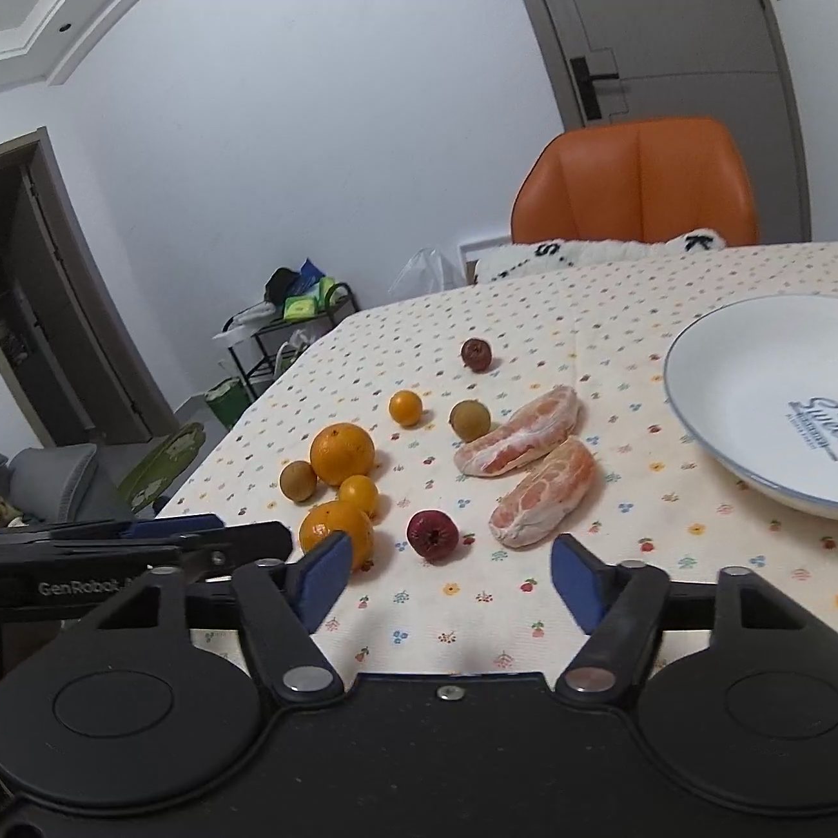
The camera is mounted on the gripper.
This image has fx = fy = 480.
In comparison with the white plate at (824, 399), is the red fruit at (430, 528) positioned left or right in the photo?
left
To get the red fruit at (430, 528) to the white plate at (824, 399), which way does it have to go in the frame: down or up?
up
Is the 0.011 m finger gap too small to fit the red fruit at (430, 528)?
yes
